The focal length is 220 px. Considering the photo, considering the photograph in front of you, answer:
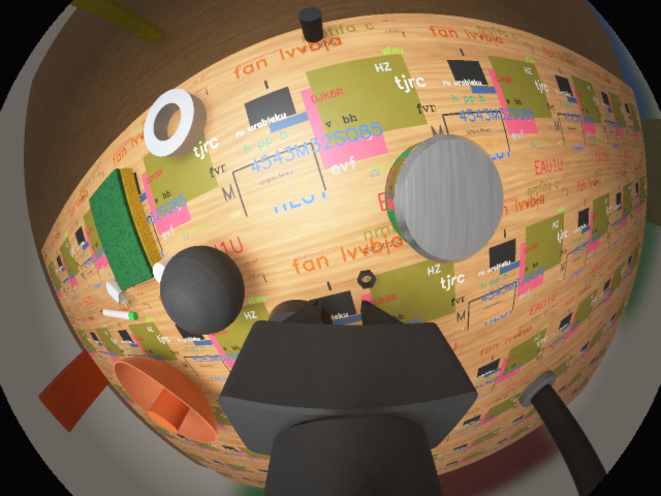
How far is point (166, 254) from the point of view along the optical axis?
0.571 ft

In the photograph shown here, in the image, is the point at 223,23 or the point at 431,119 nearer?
the point at 431,119

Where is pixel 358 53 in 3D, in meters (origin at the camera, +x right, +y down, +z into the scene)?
(0.021, -0.146, 0.121)

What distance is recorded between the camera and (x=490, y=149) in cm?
13.8

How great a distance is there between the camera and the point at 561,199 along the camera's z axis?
0.144m

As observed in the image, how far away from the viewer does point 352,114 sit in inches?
5.41

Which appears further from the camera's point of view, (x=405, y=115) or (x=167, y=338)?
(x=167, y=338)

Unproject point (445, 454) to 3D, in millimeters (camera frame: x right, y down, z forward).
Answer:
(273, 489, 312)

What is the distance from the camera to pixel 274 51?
121 millimetres

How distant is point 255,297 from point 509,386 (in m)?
0.410

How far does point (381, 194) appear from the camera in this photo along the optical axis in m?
0.154

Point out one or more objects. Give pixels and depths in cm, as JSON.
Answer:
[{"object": "sponge", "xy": [124, 228], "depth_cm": 14.2}, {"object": "cap", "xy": [311, 24], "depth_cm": 9.4}, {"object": "can", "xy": [445, 197], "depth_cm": 11.9}, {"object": "ball", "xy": [201, 289], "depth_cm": 11.7}, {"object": "plug", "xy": [117, 292], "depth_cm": 17.8}, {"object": "cylinder", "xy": [168, 410], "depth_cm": 17.4}]

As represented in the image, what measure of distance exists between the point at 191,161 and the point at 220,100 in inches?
2.17

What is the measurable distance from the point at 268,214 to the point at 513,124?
0.229m

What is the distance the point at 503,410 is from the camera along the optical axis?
10.15 inches

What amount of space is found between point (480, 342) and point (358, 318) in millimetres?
153

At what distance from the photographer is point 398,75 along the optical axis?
12.6 centimetres

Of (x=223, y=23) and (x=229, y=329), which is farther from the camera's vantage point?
(x=223, y=23)
